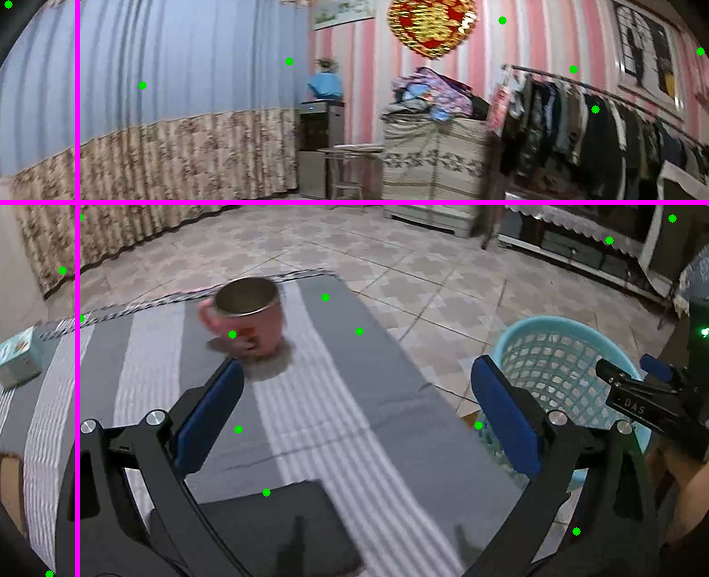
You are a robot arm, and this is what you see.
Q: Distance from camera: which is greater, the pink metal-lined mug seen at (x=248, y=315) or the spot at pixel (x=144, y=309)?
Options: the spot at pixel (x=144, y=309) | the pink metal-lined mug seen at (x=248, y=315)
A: the spot at pixel (x=144, y=309)
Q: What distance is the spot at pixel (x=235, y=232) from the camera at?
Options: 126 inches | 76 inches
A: 76 inches
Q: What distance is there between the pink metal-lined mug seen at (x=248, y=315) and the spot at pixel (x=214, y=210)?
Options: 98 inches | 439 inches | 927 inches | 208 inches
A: 98 inches
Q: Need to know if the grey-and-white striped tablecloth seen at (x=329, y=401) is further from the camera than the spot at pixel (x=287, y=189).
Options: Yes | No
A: No
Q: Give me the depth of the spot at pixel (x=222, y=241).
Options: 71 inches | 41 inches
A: 71 inches
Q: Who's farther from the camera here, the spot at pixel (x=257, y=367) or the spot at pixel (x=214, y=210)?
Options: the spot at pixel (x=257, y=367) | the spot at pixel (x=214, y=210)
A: the spot at pixel (x=214, y=210)
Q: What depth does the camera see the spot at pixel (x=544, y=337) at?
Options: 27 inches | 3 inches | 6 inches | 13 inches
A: 13 inches
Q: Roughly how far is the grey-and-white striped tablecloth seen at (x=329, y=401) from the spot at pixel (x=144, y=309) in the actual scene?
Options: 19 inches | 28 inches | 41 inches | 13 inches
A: 13 inches
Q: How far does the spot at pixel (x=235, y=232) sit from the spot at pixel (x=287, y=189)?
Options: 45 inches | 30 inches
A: 45 inches
